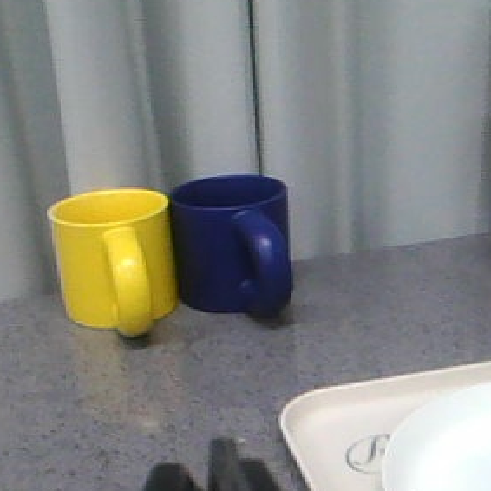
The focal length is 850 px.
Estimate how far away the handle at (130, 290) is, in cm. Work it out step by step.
True span ≈ 7.5 cm
Edge pixels: (121, 227), (138, 335)
Span in pixels = √((138 - 121)² + (335 - 227)²) = 109 px
Depth = focal length × true span / span in pixels = 850 × 7.5 / 109 = 58.5 cm
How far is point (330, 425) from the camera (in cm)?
47.5
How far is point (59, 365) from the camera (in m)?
0.58
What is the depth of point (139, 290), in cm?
56.7
